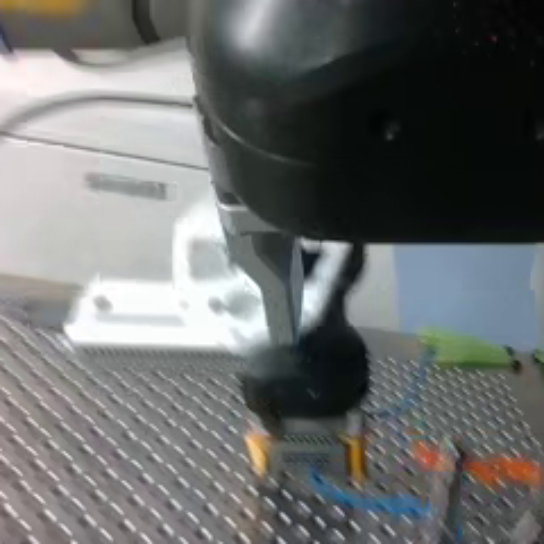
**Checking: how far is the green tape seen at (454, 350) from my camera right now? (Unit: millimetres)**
637 millimeters

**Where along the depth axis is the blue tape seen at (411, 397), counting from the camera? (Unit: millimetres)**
542 millimeters

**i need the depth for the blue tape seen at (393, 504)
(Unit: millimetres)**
417 millimeters

